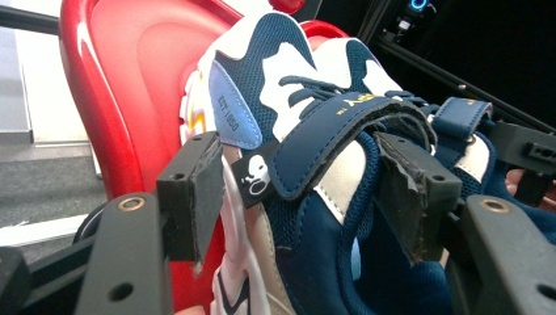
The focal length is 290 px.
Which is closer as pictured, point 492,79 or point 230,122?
point 230,122

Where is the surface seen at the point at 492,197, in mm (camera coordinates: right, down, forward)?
(54, 10, 71)

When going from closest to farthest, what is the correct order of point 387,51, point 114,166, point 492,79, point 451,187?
point 451,187
point 114,166
point 492,79
point 387,51

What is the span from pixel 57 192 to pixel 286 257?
1.52 meters

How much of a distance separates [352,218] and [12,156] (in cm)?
174.1

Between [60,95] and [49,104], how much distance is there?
0.10 metres

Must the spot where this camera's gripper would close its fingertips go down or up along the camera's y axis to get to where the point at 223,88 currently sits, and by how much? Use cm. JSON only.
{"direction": "up", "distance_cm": 3.1}

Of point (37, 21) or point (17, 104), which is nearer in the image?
point (37, 21)

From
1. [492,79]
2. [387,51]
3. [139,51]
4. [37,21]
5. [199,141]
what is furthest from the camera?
[387,51]

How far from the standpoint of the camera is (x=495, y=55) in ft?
3.41

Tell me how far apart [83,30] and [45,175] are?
151.7 centimetres

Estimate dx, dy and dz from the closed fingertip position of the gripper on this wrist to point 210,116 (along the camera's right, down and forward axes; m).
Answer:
(-0.040, -0.017, 0.040)

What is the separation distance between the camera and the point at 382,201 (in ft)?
0.32

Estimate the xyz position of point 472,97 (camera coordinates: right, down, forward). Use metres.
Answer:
(0.726, -0.223, 1.053)

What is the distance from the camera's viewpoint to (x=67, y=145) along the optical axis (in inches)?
58.53

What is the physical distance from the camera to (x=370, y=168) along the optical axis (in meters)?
0.09

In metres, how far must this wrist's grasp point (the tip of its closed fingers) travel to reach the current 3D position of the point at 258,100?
0.04

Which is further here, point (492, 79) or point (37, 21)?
point (492, 79)

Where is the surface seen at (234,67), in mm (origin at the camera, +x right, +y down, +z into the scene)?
(-23, -47, 150)

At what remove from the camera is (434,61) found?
1185 mm

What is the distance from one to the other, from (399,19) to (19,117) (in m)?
1.80

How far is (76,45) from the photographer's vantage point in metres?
0.14

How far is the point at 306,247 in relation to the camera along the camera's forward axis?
0.10 meters

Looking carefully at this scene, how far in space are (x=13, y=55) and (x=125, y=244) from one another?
1579mm

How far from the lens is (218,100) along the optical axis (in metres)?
0.15

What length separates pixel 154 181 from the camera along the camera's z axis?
5.50 inches

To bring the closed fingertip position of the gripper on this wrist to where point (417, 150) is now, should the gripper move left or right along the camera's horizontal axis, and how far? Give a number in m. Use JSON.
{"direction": "right", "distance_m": 0.040}
